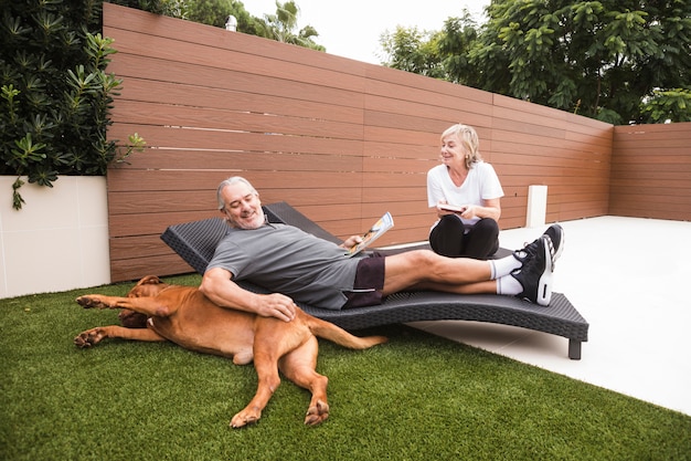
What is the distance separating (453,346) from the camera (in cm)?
219

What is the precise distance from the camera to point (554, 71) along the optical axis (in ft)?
40.8

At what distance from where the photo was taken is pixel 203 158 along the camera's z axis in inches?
146

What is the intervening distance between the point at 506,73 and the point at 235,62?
40.4ft

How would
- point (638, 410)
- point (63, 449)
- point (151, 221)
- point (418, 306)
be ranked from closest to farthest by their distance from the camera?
point (63, 449) → point (638, 410) → point (418, 306) → point (151, 221)

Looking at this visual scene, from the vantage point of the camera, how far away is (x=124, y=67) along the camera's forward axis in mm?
3244

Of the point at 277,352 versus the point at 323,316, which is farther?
the point at 323,316

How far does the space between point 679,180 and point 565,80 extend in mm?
4662

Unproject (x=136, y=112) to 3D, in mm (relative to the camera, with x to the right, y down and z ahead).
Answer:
(-1526, -862, 3324)

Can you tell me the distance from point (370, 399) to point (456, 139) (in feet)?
6.01

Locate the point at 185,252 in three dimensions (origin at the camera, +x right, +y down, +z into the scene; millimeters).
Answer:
(-853, 118, 2436)

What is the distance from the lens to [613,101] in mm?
13148

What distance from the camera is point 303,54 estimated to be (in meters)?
4.33

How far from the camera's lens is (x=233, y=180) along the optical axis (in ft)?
7.27

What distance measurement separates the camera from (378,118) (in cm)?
516

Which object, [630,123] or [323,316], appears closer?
[323,316]

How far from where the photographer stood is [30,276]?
2.98 metres

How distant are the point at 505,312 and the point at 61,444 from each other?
172 cm

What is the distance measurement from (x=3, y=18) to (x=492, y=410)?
331cm

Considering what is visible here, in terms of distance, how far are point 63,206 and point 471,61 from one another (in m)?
13.5

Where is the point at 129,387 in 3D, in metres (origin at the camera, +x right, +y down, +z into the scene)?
(-0.80, 0.58, 1.69)

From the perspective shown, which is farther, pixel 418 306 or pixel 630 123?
pixel 630 123

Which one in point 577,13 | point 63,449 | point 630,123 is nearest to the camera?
point 63,449
